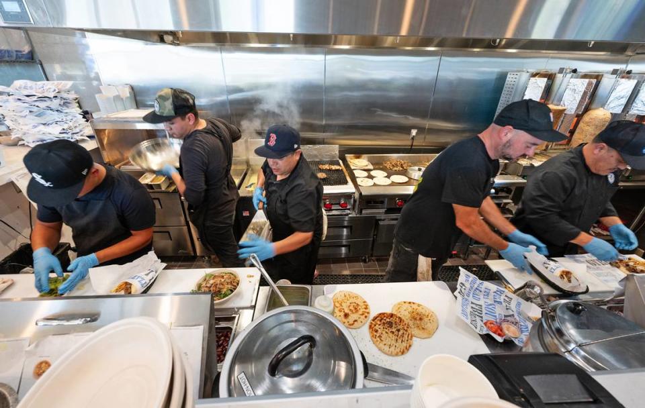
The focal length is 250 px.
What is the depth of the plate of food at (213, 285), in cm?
153.4
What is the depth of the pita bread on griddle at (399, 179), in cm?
367.4
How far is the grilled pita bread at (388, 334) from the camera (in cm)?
128.4
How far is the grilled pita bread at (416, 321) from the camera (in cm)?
136.9
